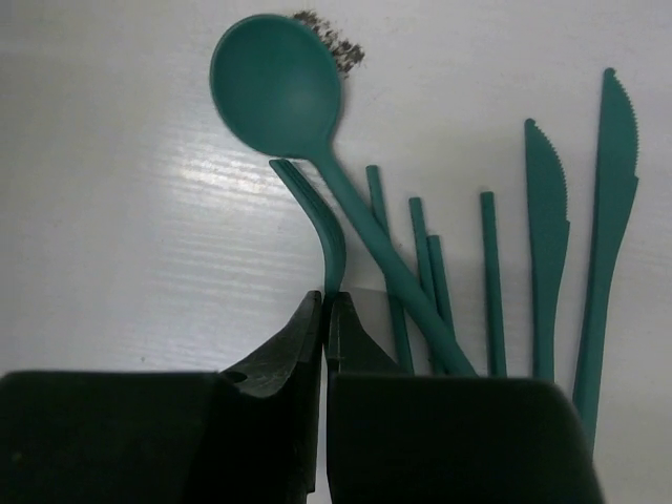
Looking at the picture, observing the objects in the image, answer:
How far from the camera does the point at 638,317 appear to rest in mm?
149

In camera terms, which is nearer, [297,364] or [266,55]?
[297,364]

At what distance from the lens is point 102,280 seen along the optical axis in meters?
0.158

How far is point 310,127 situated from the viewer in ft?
0.470

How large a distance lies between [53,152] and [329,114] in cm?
10.5

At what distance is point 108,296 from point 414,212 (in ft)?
0.397

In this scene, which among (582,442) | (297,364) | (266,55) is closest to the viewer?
(582,442)

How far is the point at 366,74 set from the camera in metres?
0.143

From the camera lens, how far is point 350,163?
0.147m

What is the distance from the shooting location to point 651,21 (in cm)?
13.6

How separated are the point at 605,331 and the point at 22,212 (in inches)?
8.77

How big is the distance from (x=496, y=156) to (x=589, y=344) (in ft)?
0.253

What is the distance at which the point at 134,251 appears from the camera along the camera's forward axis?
0.511 feet

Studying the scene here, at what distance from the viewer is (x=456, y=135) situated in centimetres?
14.4

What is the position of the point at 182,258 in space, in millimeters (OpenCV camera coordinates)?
(-62, 4, 155)

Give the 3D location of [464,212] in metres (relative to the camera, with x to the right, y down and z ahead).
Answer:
(0.043, -0.013, 0.147)

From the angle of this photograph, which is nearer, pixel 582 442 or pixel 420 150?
pixel 582 442

